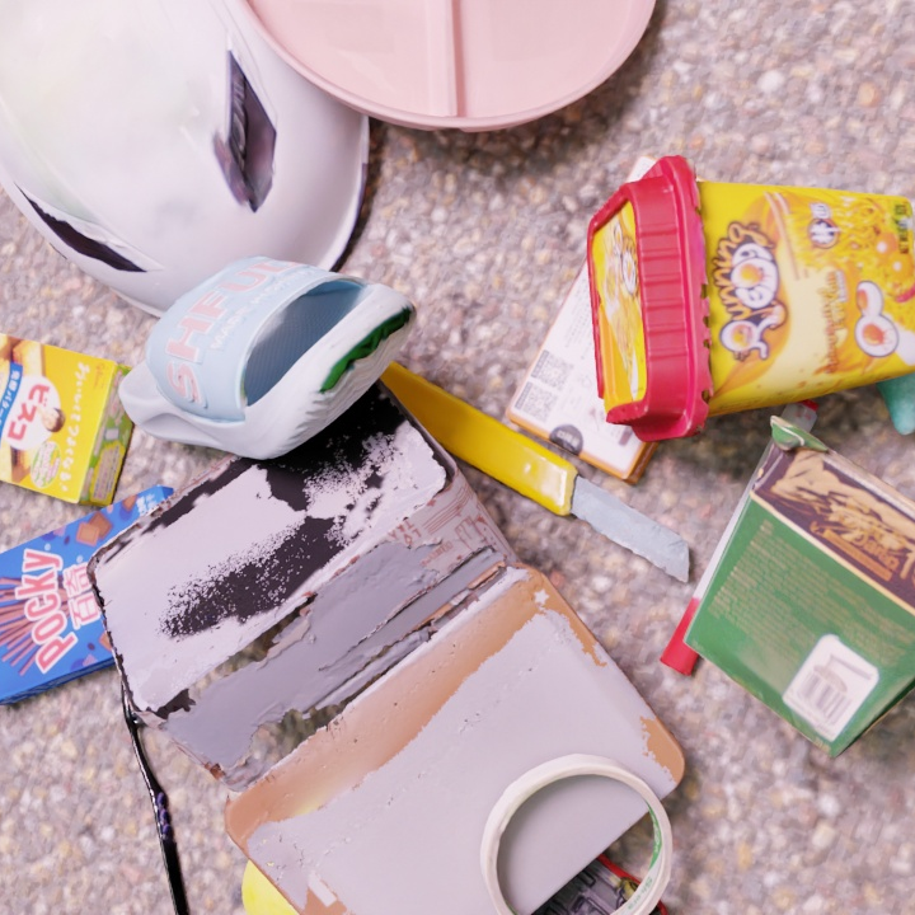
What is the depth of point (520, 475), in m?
0.602
